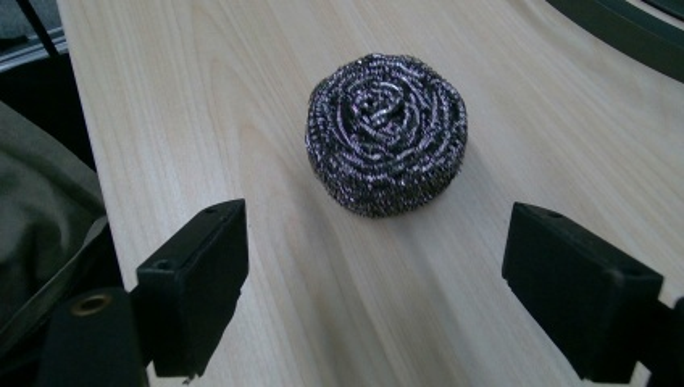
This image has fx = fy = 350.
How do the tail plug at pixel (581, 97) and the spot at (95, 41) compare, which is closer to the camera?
not found
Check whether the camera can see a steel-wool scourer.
yes
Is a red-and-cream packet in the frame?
no
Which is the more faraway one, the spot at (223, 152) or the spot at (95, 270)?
spot at (95, 270)
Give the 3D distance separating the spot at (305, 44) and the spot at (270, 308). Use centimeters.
12.8
